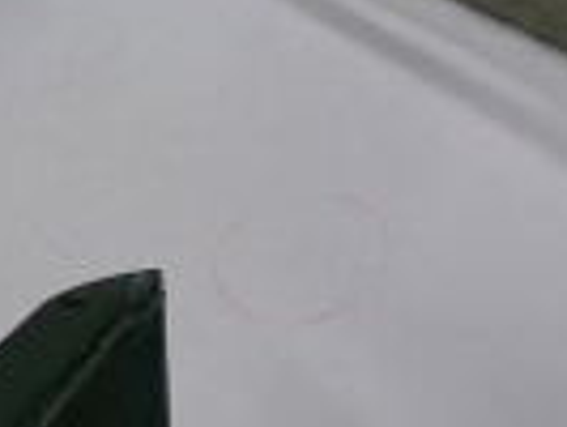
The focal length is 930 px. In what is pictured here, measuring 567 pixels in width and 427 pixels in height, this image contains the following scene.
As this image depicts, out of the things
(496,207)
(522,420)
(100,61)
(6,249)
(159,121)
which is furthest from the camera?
(100,61)

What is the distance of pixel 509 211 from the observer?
203mm

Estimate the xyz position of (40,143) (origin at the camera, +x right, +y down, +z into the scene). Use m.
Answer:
(-0.062, -0.018, 0.253)

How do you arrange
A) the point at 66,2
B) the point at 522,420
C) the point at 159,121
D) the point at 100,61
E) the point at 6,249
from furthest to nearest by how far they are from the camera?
the point at 66,2 → the point at 100,61 → the point at 159,121 → the point at 6,249 → the point at 522,420

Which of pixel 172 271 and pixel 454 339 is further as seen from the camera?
pixel 172 271

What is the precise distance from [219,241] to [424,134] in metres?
0.057

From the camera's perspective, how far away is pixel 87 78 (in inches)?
10.70

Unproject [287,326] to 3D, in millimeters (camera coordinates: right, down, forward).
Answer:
(1, 23, 192)

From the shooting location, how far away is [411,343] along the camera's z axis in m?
0.183

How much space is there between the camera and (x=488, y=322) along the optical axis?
18.2cm

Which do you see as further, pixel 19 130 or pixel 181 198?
pixel 19 130

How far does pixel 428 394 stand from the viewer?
173mm

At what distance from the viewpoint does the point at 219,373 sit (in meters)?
0.186

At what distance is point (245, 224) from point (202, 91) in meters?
0.055

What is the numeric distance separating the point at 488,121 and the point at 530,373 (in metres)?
0.077

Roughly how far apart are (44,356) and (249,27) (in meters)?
0.208

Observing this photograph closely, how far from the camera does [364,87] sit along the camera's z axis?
246mm

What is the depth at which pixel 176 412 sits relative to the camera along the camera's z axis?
0.183 m

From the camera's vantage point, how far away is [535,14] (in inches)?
9.51

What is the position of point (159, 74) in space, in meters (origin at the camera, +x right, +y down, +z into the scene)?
(-0.033, -0.038, 0.267)

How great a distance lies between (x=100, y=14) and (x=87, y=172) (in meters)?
0.076

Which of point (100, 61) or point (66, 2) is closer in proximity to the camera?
point (100, 61)

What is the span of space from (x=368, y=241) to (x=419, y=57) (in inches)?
2.75
